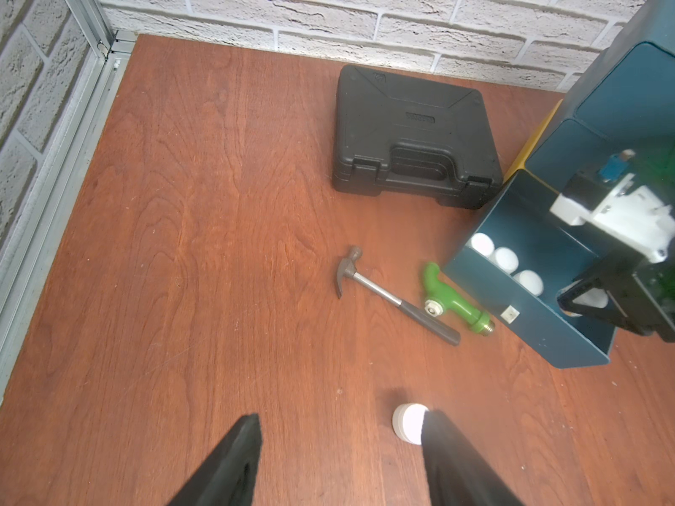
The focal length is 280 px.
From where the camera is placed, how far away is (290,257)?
1.191 feet

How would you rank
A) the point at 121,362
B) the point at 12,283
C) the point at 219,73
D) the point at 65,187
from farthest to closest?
the point at 219,73, the point at 65,187, the point at 12,283, the point at 121,362

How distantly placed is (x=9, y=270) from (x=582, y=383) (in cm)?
70.5

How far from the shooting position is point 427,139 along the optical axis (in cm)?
38.4

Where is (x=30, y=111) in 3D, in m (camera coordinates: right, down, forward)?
(-0.399, -0.173, 0.382)

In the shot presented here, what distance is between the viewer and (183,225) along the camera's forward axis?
1.192ft

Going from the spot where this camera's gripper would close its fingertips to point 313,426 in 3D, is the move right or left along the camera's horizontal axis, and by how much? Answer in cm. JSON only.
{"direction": "left", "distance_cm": 2.7}

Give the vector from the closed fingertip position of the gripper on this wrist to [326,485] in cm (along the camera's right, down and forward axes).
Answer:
(-1.3, 15.7, 17.4)

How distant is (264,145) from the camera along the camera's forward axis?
0.432 m

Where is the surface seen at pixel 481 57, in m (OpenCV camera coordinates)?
(0.291, -0.369, 0.573)

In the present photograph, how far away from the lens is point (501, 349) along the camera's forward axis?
0.345 metres

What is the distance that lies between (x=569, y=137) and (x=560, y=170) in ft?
0.129

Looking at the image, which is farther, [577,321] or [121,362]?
[577,321]

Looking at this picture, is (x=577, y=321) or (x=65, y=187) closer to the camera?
(x=577, y=321)

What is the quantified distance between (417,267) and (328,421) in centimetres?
20.5

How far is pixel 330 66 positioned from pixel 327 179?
248 millimetres

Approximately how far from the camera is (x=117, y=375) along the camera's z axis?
28.8 centimetres

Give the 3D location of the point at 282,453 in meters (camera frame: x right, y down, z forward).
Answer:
(-0.054, 0.184, 0.275)

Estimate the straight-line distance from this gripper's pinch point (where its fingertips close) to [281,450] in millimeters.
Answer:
230

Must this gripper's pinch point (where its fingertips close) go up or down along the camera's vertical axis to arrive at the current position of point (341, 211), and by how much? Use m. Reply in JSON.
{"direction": "up", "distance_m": 0.107}

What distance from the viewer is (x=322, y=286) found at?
0.351m

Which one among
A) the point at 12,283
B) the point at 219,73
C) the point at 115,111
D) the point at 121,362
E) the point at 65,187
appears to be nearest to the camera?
the point at 121,362

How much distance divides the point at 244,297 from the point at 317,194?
0.166 m

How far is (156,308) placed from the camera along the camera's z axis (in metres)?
0.318

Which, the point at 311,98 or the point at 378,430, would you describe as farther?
the point at 311,98

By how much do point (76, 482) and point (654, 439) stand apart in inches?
24.26

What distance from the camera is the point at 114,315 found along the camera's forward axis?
12.23 inches
